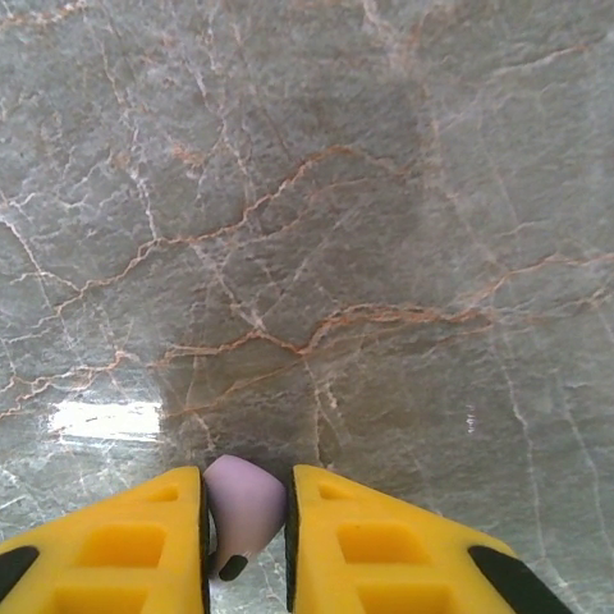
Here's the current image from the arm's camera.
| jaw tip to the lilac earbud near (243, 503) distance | 0.6 centimeters |
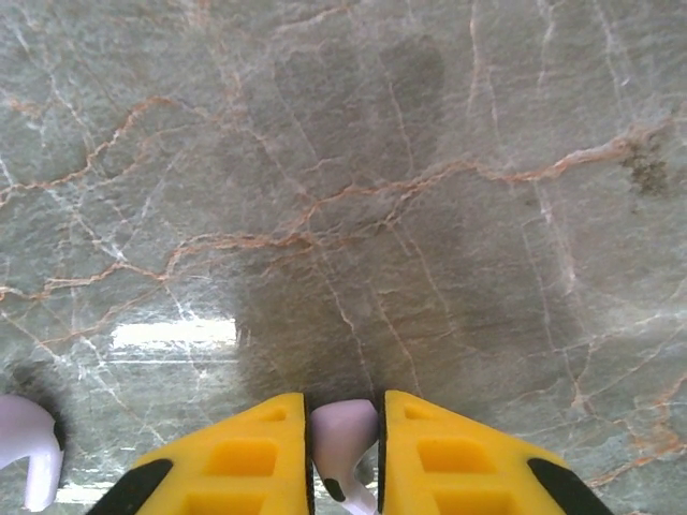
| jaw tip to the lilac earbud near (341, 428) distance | 0.6 centimeters |
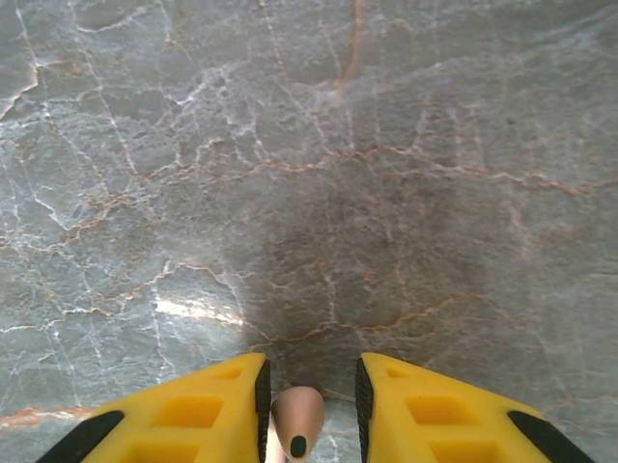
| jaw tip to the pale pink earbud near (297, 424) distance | 1.3 centimeters |
